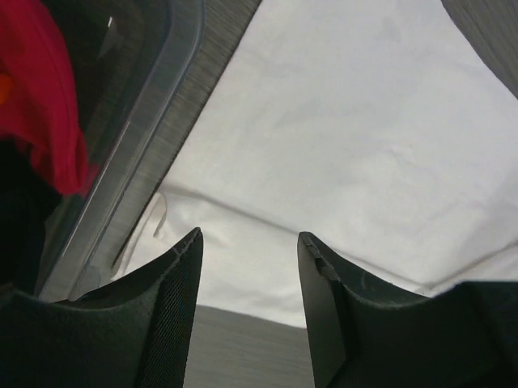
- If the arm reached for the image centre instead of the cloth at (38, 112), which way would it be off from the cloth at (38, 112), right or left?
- Right.
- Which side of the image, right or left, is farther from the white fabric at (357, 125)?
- Left.
